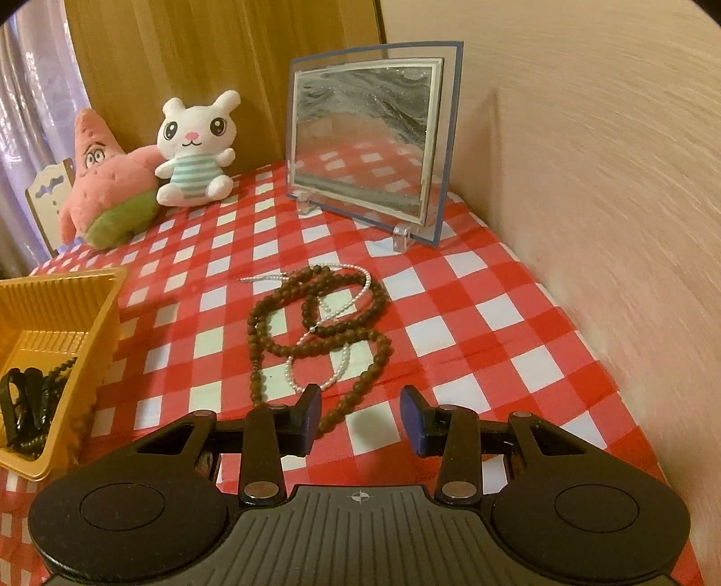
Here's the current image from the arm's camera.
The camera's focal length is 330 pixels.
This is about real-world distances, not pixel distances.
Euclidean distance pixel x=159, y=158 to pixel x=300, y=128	26 centimeters
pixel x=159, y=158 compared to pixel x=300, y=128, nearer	Pixel x=300, y=128
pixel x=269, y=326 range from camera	25 centimeters
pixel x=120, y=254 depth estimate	41 centimeters
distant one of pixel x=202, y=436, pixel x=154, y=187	Pixel x=154, y=187
